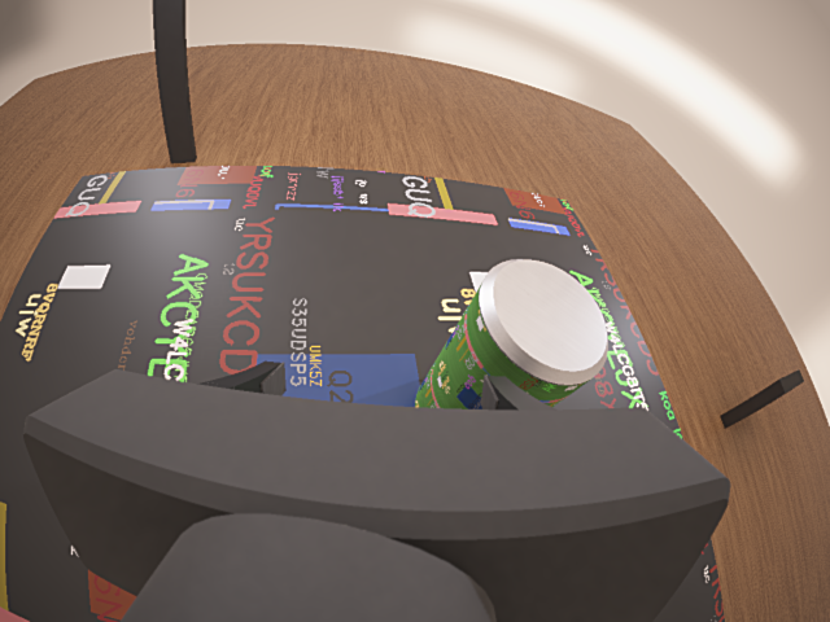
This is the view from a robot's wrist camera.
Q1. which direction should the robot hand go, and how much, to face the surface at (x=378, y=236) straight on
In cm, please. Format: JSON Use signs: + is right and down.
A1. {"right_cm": -2.4, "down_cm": -5.4}

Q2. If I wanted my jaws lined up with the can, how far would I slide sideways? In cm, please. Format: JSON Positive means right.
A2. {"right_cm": 5.2}

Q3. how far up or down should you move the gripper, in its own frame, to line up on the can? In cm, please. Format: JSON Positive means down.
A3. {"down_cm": -1.4}

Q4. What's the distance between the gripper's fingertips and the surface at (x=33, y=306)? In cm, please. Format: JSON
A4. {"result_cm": 32.7}

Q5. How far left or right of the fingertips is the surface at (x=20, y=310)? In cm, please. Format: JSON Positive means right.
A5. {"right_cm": -33.5}

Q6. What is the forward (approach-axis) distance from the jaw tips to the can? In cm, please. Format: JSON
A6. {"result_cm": 1.0}

